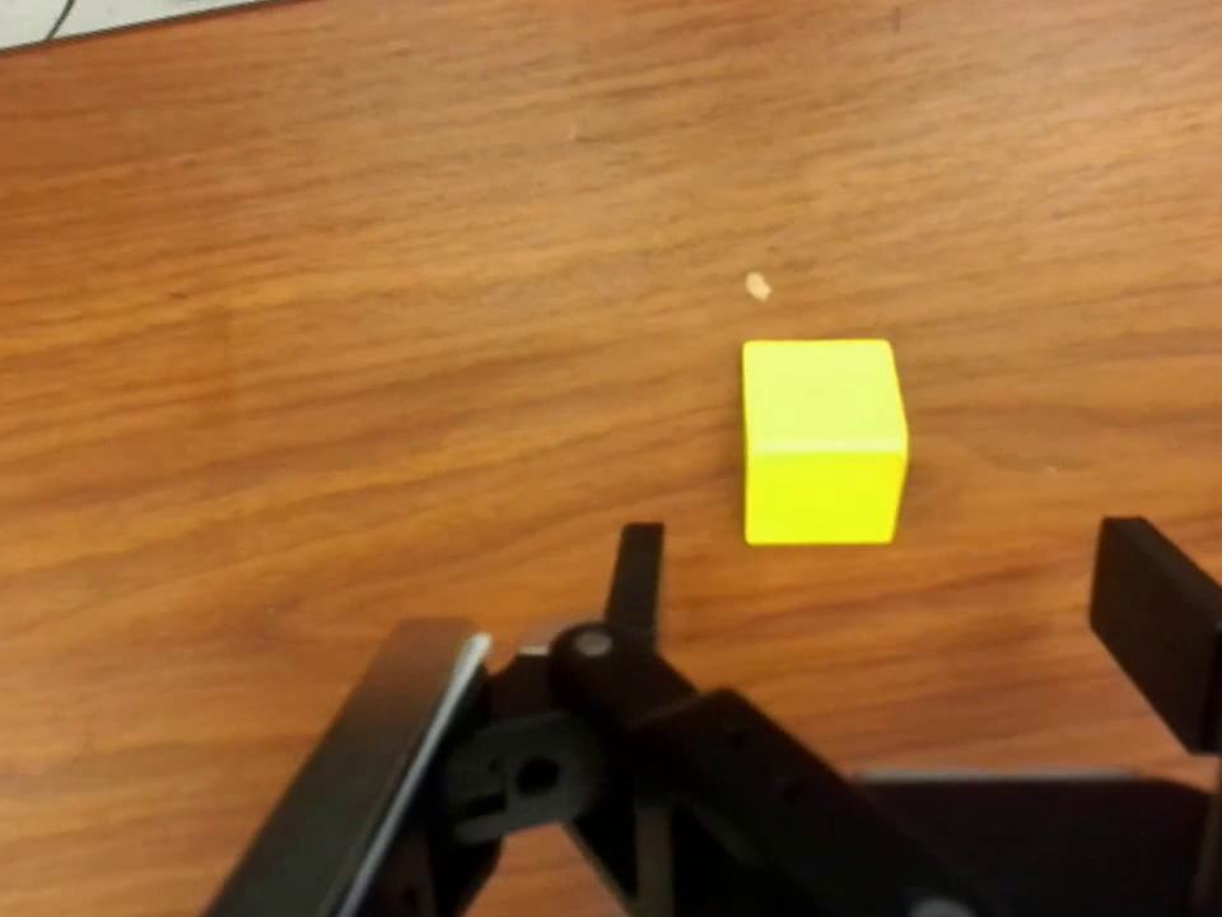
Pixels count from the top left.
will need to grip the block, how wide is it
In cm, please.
2.9
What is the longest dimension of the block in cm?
4.1
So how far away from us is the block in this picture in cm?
17.2
